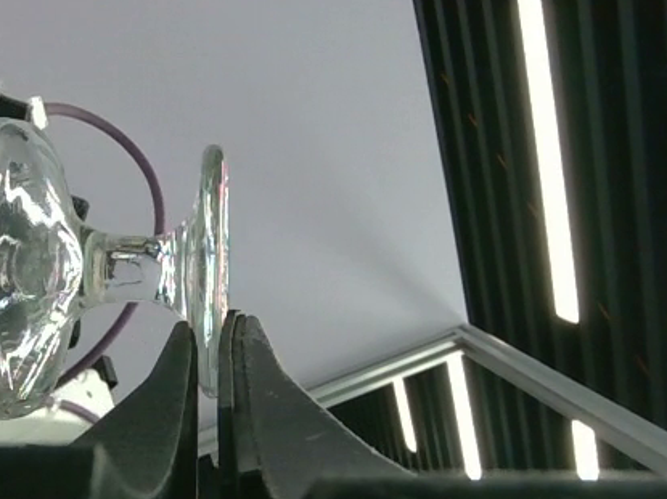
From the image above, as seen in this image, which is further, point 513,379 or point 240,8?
point 513,379

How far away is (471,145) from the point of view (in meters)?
2.897

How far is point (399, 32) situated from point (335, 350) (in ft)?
1.439

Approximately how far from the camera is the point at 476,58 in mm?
2704

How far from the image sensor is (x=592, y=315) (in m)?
2.552

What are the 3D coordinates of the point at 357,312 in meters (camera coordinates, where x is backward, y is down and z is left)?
(-0.994, 0.088, -0.030)

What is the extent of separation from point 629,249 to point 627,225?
0.081 m

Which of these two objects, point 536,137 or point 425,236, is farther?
point 536,137

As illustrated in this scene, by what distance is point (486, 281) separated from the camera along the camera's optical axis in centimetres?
309.3

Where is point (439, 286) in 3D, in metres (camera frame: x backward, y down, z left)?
(-1.037, 0.053, -0.147)

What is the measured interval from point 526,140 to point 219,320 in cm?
258.2

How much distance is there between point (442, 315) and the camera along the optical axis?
3.452 ft

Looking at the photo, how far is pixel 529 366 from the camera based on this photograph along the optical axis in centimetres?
93.0

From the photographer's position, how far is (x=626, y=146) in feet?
7.243

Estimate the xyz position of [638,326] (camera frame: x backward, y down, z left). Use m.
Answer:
(-2.367, 0.242, -0.947)

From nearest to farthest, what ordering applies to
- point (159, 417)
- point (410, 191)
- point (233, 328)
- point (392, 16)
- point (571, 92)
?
point (159, 417) < point (233, 328) < point (392, 16) < point (410, 191) < point (571, 92)

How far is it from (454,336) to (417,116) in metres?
0.325

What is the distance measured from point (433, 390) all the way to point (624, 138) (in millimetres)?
1915

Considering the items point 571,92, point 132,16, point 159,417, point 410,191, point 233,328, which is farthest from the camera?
point 571,92

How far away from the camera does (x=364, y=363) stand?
101.9cm

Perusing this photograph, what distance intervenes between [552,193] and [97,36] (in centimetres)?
197.2

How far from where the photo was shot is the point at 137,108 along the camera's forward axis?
811 millimetres

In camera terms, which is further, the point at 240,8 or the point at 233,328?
the point at 240,8
